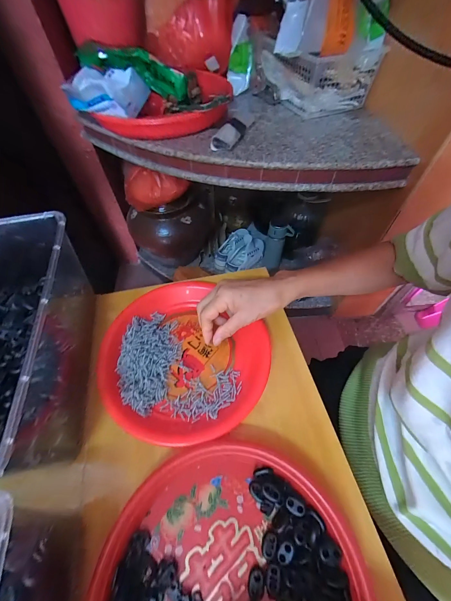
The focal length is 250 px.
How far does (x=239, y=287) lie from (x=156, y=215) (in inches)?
23.57

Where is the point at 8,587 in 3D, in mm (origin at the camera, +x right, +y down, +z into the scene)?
(-155, 206, 176)

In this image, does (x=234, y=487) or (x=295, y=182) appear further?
(x=295, y=182)

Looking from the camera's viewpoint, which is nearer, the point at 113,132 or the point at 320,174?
the point at 320,174

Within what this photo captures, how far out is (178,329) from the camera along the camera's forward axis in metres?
0.377

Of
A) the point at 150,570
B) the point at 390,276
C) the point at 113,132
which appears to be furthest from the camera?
the point at 113,132

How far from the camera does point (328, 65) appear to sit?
50.1 cm

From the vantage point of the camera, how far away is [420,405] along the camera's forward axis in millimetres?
248

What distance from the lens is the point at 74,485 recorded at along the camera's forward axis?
29.0cm

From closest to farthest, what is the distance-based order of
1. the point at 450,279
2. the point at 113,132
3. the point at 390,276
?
the point at 450,279 → the point at 390,276 → the point at 113,132

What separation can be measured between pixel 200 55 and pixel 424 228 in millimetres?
717

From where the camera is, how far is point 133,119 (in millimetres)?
499

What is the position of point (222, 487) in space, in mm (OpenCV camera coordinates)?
(-3, 206, 269)

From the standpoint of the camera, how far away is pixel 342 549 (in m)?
0.230

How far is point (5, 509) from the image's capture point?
0.155 m

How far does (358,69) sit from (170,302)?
65.6cm

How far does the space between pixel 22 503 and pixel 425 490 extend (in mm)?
408

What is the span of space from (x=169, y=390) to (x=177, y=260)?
65.9cm

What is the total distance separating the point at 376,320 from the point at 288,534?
35.04 inches

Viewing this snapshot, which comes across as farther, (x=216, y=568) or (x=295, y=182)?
(x=295, y=182)

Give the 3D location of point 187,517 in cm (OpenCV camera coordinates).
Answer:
(-3.9, 22.7, 25.6)

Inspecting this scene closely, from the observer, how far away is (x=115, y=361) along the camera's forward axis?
13.53 inches

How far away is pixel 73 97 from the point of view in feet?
1.615
